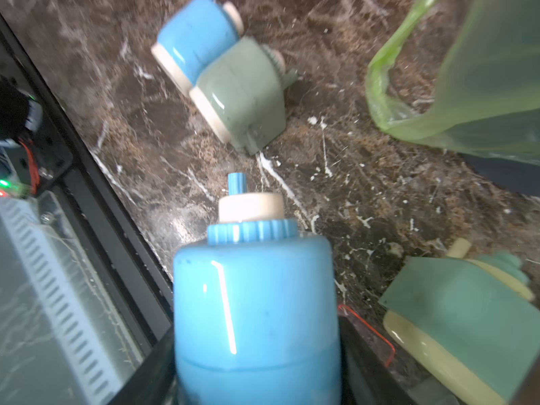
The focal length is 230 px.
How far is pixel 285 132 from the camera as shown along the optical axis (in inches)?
9.78

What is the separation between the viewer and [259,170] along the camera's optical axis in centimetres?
24.5

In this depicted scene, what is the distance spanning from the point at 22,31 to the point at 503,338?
60.8 cm

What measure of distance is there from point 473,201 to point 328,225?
13.3 cm

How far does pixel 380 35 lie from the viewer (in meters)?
0.26

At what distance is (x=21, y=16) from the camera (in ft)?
1.06

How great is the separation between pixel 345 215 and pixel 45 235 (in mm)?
338

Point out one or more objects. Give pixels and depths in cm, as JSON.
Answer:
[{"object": "blue sharpener", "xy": [253, 297], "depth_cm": 6.3}]

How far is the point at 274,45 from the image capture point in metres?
0.27

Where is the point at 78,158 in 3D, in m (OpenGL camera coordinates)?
(-0.236, 0.051, -0.269)

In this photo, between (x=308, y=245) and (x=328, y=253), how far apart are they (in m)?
0.01

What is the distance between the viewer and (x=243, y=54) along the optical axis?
6.72 inches

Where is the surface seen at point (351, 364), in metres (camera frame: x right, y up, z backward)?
(0.027, -0.050, -0.077)

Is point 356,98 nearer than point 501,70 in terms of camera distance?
No

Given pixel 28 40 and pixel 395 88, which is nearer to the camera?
pixel 395 88

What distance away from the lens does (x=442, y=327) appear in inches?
5.31

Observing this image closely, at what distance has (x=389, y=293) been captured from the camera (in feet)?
0.64

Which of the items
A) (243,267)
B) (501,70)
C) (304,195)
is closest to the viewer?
(243,267)
